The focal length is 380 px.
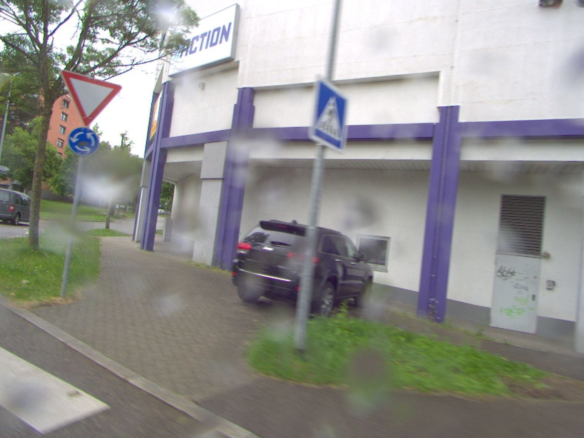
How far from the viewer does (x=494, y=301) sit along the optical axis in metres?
11.1

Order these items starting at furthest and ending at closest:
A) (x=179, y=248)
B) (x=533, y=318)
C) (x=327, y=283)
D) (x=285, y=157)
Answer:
1. (x=179, y=248)
2. (x=285, y=157)
3. (x=533, y=318)
4. (x=327, y=283)

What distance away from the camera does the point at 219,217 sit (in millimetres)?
13612

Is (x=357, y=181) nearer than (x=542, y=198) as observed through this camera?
No

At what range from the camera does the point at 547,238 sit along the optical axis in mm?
10746

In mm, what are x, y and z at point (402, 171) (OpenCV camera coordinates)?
(3774, -1544, 12848)

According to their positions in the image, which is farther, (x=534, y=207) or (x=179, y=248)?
(x=179, y=248)

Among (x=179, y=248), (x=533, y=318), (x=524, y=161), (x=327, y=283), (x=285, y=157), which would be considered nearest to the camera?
(x=327, y=283)

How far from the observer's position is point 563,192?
1069cm

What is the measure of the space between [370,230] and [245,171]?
15.8ft

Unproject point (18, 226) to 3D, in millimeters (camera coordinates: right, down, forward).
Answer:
(-14816, 418, 21069)

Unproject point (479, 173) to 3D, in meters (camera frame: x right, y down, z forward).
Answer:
(5.85, -1.36, 11.73)

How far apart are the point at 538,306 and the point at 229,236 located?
382 inches

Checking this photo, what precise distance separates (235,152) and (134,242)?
9.31 meters

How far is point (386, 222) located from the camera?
12.9 m

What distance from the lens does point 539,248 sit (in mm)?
10965

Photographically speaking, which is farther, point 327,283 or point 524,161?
point 524,161

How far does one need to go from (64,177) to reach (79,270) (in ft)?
155

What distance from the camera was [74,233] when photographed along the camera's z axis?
59.6 feet

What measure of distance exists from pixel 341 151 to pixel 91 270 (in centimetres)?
648

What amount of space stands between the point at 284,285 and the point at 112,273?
15.4 feet

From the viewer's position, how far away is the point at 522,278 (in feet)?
35.7

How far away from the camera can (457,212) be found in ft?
39.1
